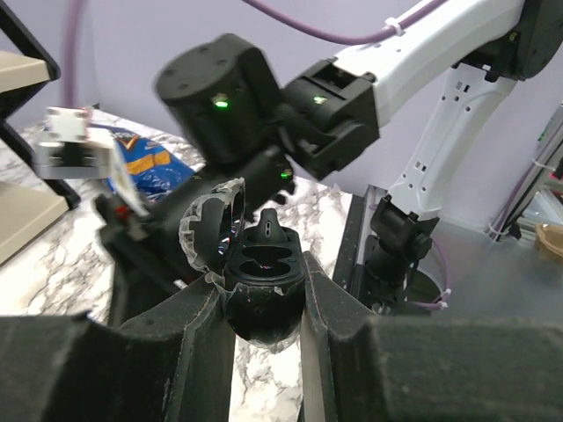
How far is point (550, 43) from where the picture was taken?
337mm

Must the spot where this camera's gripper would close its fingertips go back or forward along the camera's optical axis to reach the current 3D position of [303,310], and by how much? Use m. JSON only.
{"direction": "back", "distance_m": 0.044}

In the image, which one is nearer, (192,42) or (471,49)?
(471,49)

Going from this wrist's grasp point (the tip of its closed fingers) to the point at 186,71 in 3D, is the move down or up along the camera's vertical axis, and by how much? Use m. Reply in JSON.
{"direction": "up", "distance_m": 0.108}

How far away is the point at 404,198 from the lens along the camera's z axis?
1.568 feet

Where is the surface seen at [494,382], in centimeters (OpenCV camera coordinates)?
(1.9, 1.5, 3.0)

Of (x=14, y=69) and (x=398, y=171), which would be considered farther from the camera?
(x=398, y=171)

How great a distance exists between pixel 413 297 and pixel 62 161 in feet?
1.715

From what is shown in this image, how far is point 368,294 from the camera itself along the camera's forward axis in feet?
1.746

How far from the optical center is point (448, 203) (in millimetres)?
783

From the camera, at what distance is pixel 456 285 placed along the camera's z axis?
0.608 m

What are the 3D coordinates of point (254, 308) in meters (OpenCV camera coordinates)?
(-0.008, 0.024, 0.090)

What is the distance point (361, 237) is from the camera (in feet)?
2.184

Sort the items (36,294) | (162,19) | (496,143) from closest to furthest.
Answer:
1. (36,294)
2. (496,143)
3. (162,19)

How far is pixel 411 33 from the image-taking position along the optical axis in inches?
11.18

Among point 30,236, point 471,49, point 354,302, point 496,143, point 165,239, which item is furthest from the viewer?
point 496,143

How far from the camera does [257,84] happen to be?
0.224 m

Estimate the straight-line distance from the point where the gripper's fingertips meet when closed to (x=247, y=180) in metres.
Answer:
0.117

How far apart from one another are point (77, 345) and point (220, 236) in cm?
6.5

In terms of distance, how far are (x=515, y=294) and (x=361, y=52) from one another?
22.17 inches

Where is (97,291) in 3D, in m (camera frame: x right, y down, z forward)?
(-0.240, 0.098, 0.440)

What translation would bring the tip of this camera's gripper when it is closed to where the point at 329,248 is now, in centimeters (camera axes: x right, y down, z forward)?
(8.8, 4.1, 46.9)

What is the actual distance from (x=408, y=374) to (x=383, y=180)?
82.6 centimetres

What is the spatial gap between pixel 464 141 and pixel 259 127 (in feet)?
0.943

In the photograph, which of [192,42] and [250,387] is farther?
[192,42]

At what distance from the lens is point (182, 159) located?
2.489 ft

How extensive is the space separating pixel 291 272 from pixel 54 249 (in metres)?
0.499
